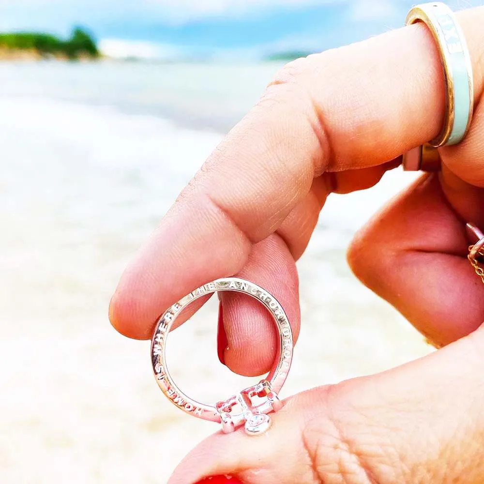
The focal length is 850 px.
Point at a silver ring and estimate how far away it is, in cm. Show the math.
Position in the image: (245, 399)
Edge pixels: (203, 286), (252, 434)
Apparent size = sqrt((252 - 203)^2 + (434 - 286)^2) = 156 px
Physical size: about 2.2 cm
Depth = focal length * physical size / apparent size = 850 * 2.2 / 156 = 12.0 cm
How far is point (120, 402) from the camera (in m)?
0.17
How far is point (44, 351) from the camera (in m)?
0.18
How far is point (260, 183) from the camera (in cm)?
12.3
